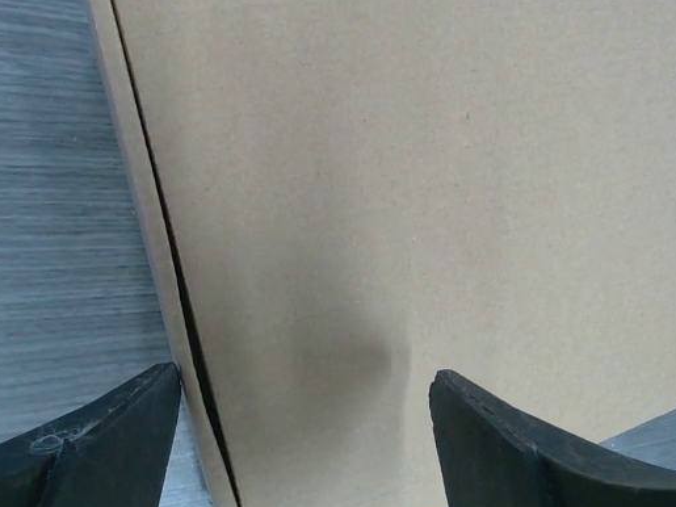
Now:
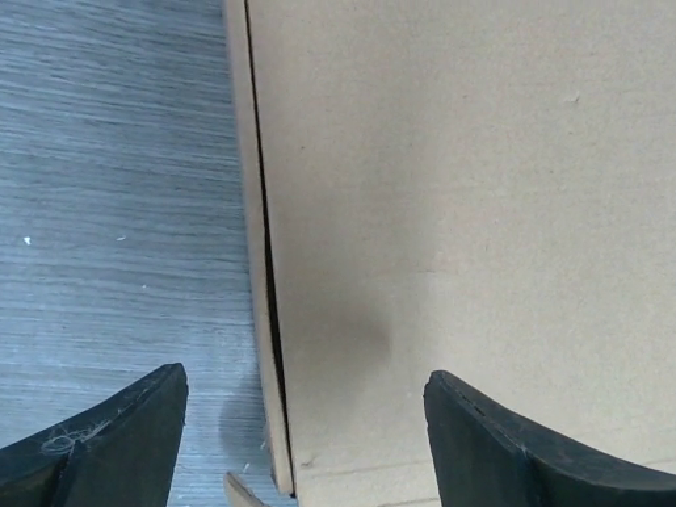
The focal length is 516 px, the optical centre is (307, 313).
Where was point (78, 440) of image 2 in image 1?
on the gripper
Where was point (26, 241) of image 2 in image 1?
out of view
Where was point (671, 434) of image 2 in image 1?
hidden
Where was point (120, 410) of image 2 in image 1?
on the gripper
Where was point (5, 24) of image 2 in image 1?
out of view
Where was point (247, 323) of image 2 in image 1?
hidden
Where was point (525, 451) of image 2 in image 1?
on the gripper
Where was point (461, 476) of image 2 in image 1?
on the gripper
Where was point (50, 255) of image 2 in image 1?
out of view
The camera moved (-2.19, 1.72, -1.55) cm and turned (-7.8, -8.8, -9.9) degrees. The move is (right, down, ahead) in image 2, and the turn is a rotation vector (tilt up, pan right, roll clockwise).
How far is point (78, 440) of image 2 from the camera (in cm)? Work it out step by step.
Match in image 1: it moves with the camera, so can't triangulate
Estimated depth ≈ 9.1 cm
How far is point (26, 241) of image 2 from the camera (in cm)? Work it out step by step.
Match in image 1: out of view, so can't triangulate
Estimated depth ≈ 20.8 cm
